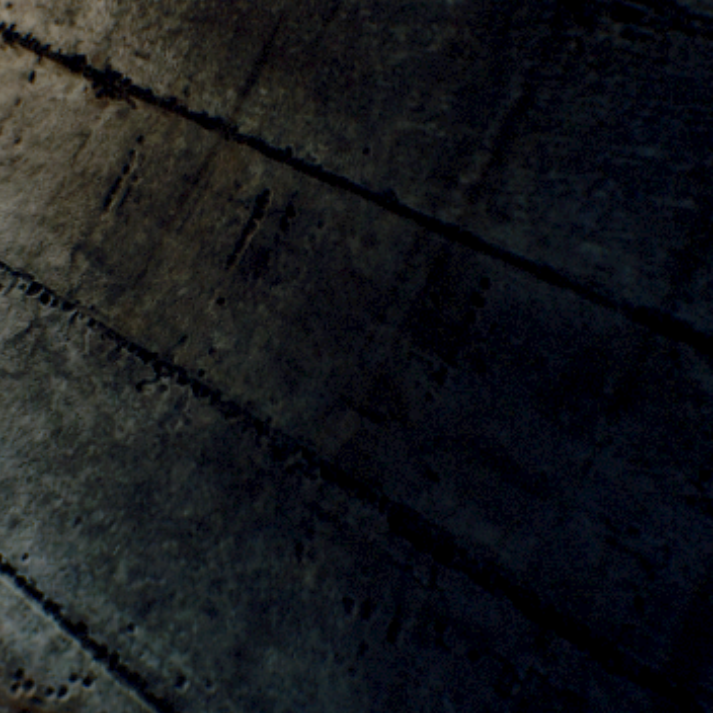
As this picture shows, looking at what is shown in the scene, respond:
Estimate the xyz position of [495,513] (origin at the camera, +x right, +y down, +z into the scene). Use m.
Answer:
(0.15, 0.17, 0.79)

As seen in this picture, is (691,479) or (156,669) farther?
(156,669)

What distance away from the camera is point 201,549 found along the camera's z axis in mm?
826

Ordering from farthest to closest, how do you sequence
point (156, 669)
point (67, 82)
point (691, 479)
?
point (67, 82), point (156, 669), point (691, 479)

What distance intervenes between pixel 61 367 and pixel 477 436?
22.5 inches

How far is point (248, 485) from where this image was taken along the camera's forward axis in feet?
2.72

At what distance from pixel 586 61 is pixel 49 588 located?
94 cm

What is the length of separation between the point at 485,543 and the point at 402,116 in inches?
21.0

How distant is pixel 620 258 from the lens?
784mm

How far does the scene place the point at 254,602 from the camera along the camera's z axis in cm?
81

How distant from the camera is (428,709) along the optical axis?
77 cm

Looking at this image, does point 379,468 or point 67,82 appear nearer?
point 379,468

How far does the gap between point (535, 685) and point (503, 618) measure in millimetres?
67

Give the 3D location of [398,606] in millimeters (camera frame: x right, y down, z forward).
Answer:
(41, 277, 786)

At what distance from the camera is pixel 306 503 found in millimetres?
817

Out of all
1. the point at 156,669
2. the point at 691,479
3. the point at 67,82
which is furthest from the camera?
the point at 67,82

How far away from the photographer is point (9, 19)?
38.7 inches

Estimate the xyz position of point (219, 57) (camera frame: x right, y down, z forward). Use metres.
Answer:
(-0.20, -0.44, 0.90)

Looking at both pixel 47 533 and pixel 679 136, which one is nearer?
pixel 679 136

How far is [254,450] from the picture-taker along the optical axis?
835 mm

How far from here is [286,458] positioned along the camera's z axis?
0.83 m

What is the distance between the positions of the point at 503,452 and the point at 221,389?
356mm

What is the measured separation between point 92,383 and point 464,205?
22.0 inches
